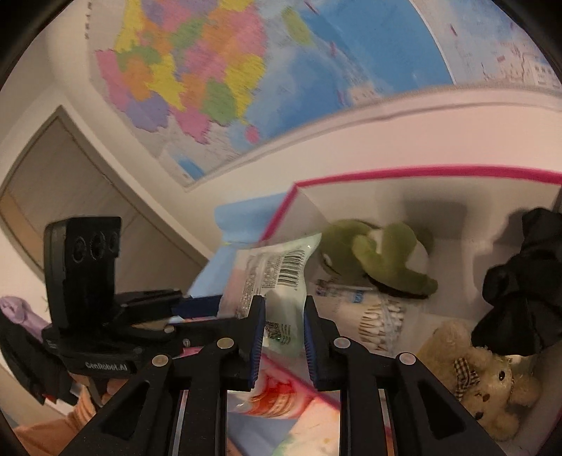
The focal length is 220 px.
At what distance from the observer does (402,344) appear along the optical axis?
0.489ft

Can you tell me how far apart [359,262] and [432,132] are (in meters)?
0.152

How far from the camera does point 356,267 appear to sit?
8.13 inches

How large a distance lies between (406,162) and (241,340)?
0.235m

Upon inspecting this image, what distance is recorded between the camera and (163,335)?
0.364 ft

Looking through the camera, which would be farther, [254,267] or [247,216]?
[247,216]

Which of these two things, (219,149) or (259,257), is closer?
(259,257)

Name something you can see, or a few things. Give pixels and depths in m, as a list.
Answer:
- wall map [218, 77]: 0.220 m
- box [422, 173]: 0.142 m
- packet [278, 277]: 0.138 m

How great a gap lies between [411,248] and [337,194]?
108 mm

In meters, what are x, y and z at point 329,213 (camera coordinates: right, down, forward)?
(0.060, -0.044, 0.272)

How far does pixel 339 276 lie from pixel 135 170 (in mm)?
1204

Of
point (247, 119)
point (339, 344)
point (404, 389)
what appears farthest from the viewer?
point (247, 119)

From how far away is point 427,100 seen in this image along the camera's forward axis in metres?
0.126

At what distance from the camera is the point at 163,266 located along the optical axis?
130.1cm

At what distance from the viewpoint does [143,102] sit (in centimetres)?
35.0

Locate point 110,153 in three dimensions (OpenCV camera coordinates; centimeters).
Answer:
(-111.8, -61.0, 97.0)

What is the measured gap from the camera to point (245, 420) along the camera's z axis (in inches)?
7.77

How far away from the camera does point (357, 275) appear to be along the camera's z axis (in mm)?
217
